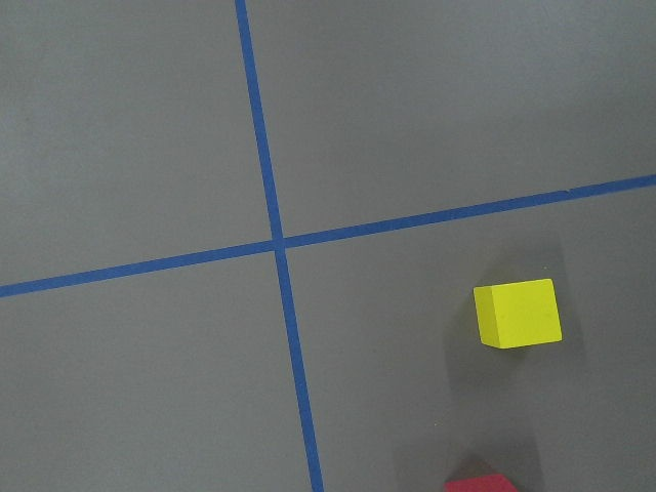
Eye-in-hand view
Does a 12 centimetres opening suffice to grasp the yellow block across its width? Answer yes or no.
Yes.
